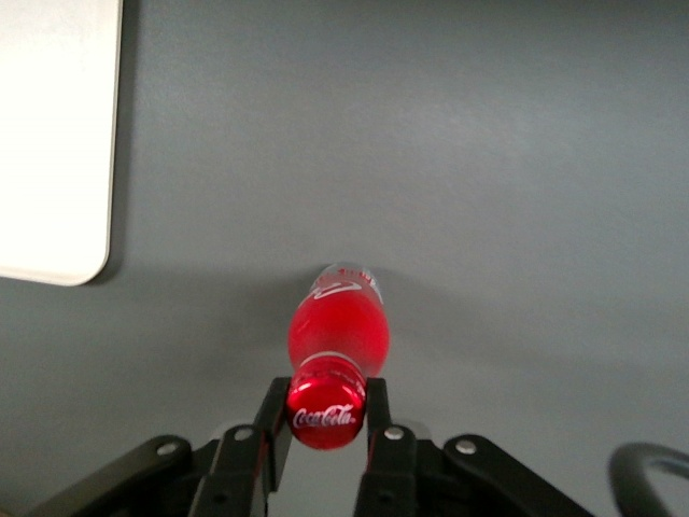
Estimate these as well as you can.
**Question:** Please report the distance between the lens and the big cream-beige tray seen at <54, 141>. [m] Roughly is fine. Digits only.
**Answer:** 0.33

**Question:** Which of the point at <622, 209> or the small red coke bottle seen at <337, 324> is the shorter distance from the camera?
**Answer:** small red coke bottle seen at <337, 324>

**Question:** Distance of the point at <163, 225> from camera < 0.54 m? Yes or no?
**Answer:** yes

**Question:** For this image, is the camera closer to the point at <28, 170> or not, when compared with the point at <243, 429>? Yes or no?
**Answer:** no

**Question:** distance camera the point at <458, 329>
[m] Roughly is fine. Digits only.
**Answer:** 0.35

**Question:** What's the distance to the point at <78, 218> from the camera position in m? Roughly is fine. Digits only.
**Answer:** 0.34

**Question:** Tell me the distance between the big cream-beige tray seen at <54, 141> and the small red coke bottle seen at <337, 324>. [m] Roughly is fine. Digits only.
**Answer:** 0.30

